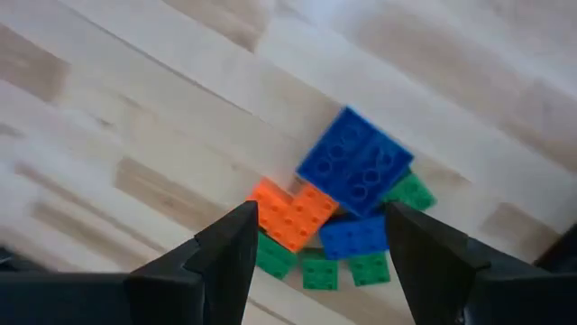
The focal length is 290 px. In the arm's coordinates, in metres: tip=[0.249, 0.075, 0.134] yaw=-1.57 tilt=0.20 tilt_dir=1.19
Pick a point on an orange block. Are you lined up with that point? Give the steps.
Orange block: at (273, 199)
Going straight down, the gripper lands at: (333, 146)
Gap right in the image ~ -0.049 m
Gap up in the image ~ -0.048 m
Image right, in the arm's axes = (cos(yaw), sin(yaw)) = (cos(-1.57), sin(-1.57)) = (0.001, -1.000)
Image up, in the arm's axes = (-sin(yaw), cos(yaw)) = (1.000, 0.001)
Move = gap right * image right + gap up * image up = -0.049 * (0.001, -1.000) + (-0.048) * (1.000, 0.001) = (-0.048, 0.049) m
New position = tip + move = (0.249, 0.075) + (-0.048, 0.049) = (0.201, 0.124) m
Length of the move = sqrt((-0.048)**2 + 0.049**2) = 0.069 m
Lined up (within 0.02 m)? 0.069 >= 0.02, so no
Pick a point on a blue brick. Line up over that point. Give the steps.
Blue brick: at (353, 237)
Going straight down, the gripper lands at: (333, 146)
Gap right in the image ~ 0.020 m
Gap up in the image ~ -0.078 m
Image right, in the arm's axes = (cos(yaw), sin(yaw)) = (cos(-1.57), sin(-1.57)) = (0.001, -1.000)
Image up, in the arm's axes = (-sin(yaw), cos(yaw)) = (1.000, 0.001)
Move = gap right * image right + gap up * image up = 0.020 * (0.001, -1.000) + (-0.078) * (1.000, 0.001) = (-0.078, -0.020) m
New position = tip + move = (0.249, 0.075) + (-0.078, -0.020) = (0.171, 0.055) m
Length of the move = sqrt((-0.078)**2 + (-0.020)**2) = 0.081 m
Lined up before moving (within 0.02 m)? 0.081 >= 0.02, so no
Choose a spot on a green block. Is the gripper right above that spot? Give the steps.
Green block: at (370, 267)
Going straight down, the gripper lands at: (333, 146)
Gap right in the image ~ 0.036 m
Gap up in the image ~ -0.107 m
Image right, in the arm's axes = (cos(yaw), sin(yaw)) = (cos(-1.57), sin(-1.57)) = (0.001, -1.000)
Image up, in the arm's axes = (-sin(yaw), cos(yaw)) = (1.000, 0.001)
Move = gap right * image right + gap up * image up = 0.036 * (0.001, -1.000) + (-0.107) * (1.000, 0.001) = (-0.107, -0.036) m
New position = tip + move = (0.249, 0.075) + (-0.107, -0.036) = (0.142, 0.039) m
Length of the move = sqrt((-0.107)**2 + (-0.036)**2) = 0.113 m
Lined up (within 0.02 m)? 0.113 >= 0.02, so no
